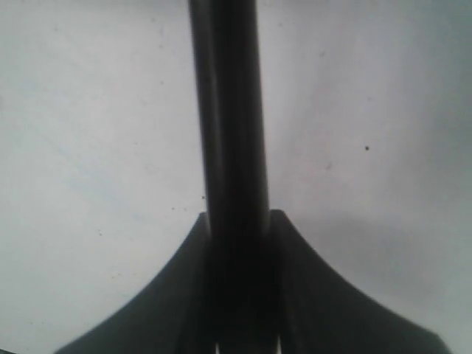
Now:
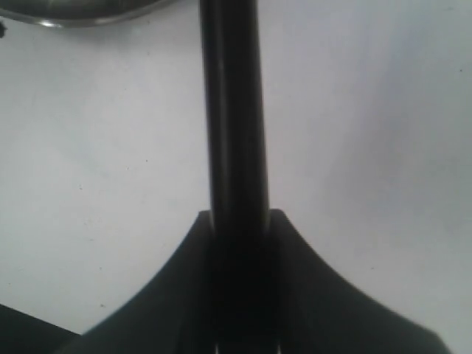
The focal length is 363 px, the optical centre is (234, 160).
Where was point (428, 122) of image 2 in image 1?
out of view
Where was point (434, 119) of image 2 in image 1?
out of view
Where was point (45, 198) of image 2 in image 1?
[45, 218]
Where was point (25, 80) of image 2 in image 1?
out of view
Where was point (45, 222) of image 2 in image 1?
[52, 249]
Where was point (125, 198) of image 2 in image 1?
[163, 219]
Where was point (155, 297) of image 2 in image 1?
on the gripper
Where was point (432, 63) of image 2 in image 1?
out of view
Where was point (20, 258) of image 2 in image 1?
[28, 290]
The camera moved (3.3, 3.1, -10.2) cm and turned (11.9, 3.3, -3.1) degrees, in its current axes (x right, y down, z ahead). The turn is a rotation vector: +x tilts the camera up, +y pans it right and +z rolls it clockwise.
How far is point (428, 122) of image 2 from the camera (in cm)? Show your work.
Same point in image 1: out of view, so can't triangulate
Depth by eye ≈ 21.5 cm
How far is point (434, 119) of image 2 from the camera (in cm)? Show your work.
Same point in image 1: out of view, so can't triangulate
Depth by eye ≈ 21.5 cm
